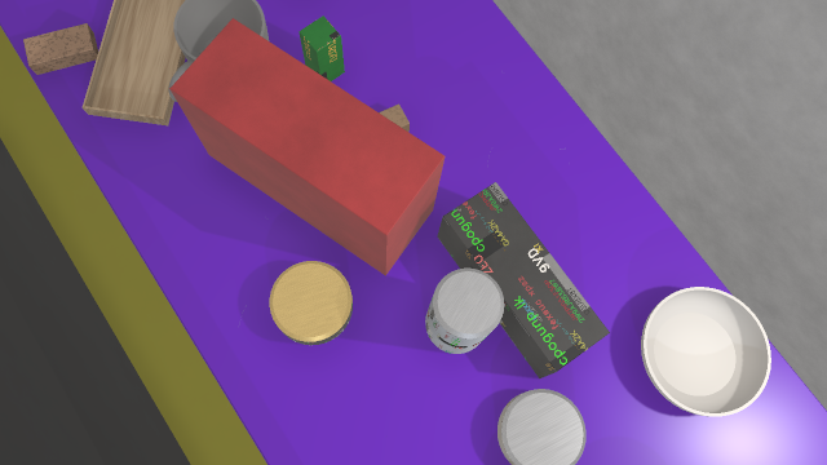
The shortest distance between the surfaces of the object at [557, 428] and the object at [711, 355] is 0.08 metres.
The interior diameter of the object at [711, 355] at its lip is 0.13 metres.
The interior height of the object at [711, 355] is 0.03 metres.
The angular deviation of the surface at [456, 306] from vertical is 90°.
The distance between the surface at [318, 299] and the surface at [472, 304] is 0.17 metres.
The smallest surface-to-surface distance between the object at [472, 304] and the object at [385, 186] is 0.06 metres.
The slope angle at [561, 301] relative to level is 0°.
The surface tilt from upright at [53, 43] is 90°.
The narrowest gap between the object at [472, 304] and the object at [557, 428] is 0.06 metres.
